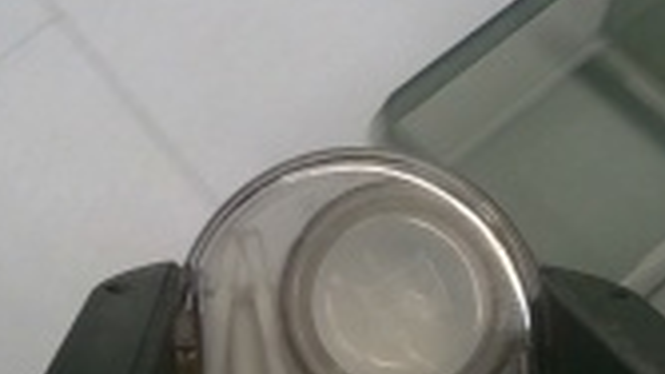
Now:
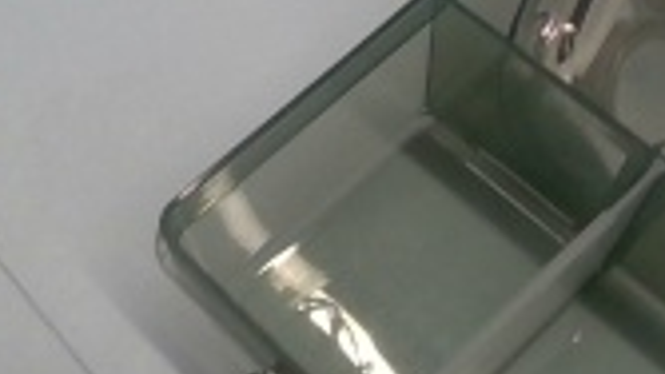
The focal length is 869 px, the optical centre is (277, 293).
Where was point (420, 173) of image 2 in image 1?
[589, 95]
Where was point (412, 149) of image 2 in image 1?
[582, 73]
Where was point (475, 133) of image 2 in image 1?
[647, 59]
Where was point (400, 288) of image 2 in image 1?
[566, 203]
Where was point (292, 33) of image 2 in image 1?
out of view
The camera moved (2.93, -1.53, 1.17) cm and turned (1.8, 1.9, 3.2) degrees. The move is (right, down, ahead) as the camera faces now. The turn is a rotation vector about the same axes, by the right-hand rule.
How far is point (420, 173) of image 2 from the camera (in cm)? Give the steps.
Same point in image 1: (589, 95)
Lens distortion: small
Corrected for the turn = (589, 95) rotated by (-1.8, -1.9, -3.2) degrees = (544, 110)
Parallax in x = 544 - 420 = 124 px
Pixels from centre = 544 - 277 = 267 px
Depth = (focal length · move right - pixels from centre · move ahead) / parallax = (869 · 2.93 - 267 · 1.17) / 124 = (2546.17 - 312.39) / 124 = 2233.78 / 124 = 18.0 cm
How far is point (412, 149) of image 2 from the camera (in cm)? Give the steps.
Same point in image 1: (582, 73)
Lens distortion: small
Corrected for the turn = (582, 73) rotated by (-1.8, -1.9, -3.2) degrees = (536, 88)
Parallax in x = 536 - 412 = 124 px
Pixels from centre = 536 - 277 = 259 px
Depth = (focal length · move right - pixels from centre · move ahead) / parallax = (869 · 2.93 - 259 · 1.17) / 124 = (2546.17 - 303.03) / 124 = 2243.14 / 124 = 18.1 cm
